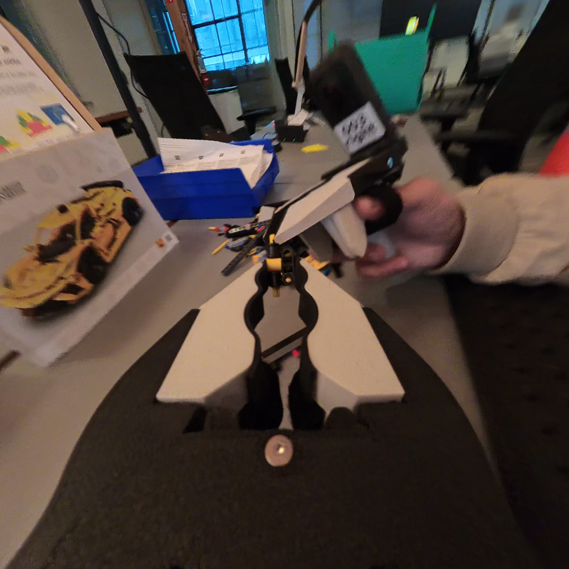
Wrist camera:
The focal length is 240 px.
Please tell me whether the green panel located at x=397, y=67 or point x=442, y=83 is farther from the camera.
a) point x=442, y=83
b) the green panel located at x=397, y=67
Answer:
a)
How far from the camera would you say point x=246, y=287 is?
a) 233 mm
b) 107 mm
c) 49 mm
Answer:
b)
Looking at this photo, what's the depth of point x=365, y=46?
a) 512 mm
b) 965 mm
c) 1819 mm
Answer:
b)
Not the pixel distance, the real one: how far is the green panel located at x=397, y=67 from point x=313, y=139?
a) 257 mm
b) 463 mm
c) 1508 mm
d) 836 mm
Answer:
b)
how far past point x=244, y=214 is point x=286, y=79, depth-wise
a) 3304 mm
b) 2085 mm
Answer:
b)
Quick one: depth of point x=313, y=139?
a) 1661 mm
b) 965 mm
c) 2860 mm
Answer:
b)
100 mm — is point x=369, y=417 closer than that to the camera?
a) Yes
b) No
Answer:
a)
